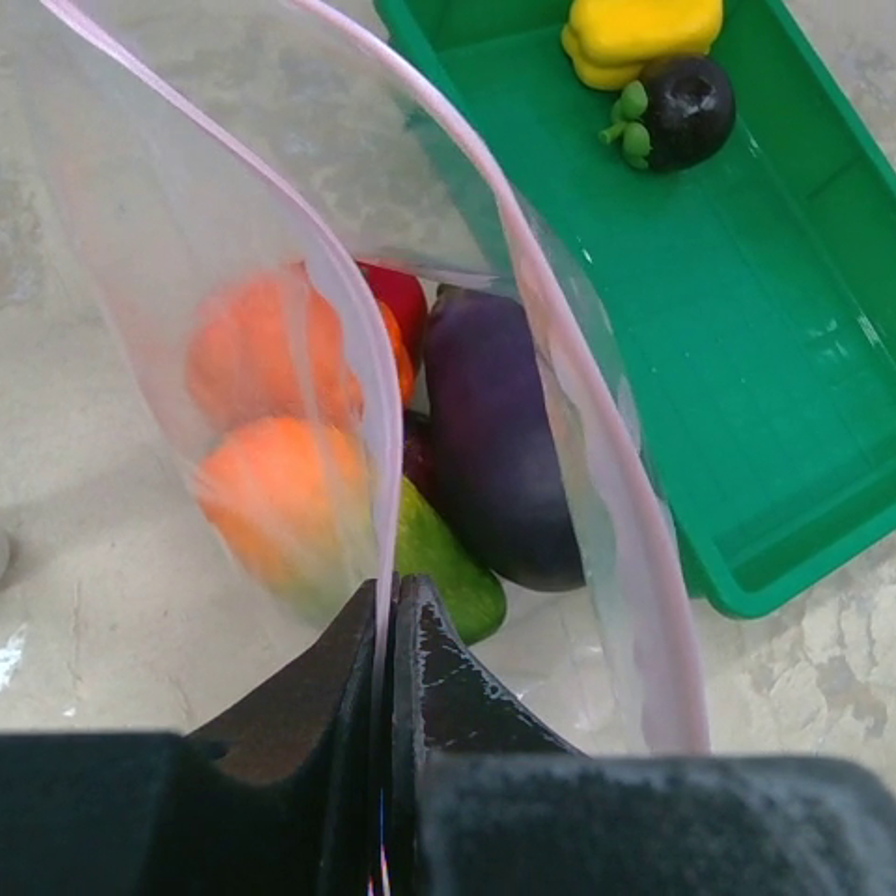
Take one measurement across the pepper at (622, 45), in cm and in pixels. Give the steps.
True span ≈ 8.6 cm
Opposite edges: (562, 45), (710, 45)
Apparent span = 710 - 562 = 148 px
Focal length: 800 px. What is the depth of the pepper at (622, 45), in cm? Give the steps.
Depth = focal length · true span / apparent span = 800 · 8.6 / 148 = 46.5 cm
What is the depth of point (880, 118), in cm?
56.7
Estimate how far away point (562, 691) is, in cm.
38.6
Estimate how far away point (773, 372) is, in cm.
47.0
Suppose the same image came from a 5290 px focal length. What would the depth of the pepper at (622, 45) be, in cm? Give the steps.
Depth = focal length · true span / apparent span = 5290 · 8.6 / 148 = 307.4 cm
